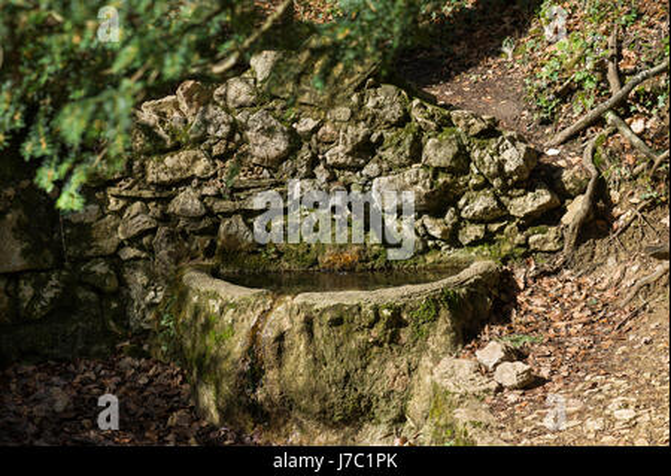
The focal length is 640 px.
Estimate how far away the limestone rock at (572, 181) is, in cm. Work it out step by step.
Edges: (555, 179), (589, 179)
Real size ≈ 32.5 cm
Size in the image = 589 - 555 = 34 px
Depth = focal length * real size / size in the image = 640 * 32.5 / 34 = 611.8 cm
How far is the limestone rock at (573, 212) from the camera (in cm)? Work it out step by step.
Edges: (582, 194), (562, 225)
Real size ≈ 33.5 cm
Size in the image = sqrt((582 - 562)^2 + (225 - 194)^2) = 37 px
Depth = focal length * real size / size in the image = 640 * 33.5 / 37 = 579.5 cm
